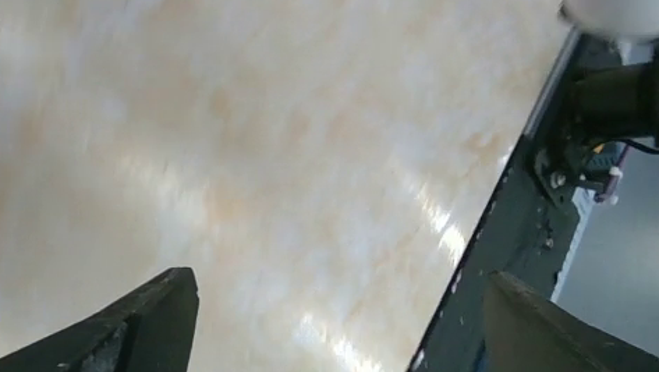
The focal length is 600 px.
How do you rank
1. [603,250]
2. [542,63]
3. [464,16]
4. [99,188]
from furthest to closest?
[603,250] > [542,63] > [464,16] > [99,188]

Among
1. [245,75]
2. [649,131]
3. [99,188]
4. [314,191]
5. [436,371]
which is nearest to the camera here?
[99,188]

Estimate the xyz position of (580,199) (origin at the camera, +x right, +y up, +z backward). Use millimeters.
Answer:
(228, -13, -545)

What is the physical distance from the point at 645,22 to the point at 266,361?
0.26 metres

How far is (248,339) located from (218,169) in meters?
0.09

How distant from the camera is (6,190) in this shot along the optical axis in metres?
0.23

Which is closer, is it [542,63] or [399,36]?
[399,36]

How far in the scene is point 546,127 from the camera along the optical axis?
1.637 ft

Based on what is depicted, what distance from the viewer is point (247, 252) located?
303 millimetres

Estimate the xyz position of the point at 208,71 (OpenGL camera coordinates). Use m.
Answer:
(-0.058, 0.054, -0.290)

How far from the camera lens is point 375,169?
368 mm

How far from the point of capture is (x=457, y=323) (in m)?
0.42

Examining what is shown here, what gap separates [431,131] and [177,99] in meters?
0.19

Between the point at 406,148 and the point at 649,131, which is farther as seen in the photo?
the point at 649,131

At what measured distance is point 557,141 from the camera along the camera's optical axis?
1.664 ft

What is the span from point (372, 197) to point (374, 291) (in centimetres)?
5.8

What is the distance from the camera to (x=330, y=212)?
13.52 inches

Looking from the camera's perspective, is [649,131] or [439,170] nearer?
[439,170]

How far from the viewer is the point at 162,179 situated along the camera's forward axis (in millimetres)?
273

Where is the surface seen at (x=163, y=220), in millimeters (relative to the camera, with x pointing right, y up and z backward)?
(-75, -16, -273)

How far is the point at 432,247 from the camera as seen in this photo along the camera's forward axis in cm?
40.6

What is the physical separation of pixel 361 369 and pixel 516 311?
0.837ft

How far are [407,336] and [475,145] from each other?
150mm
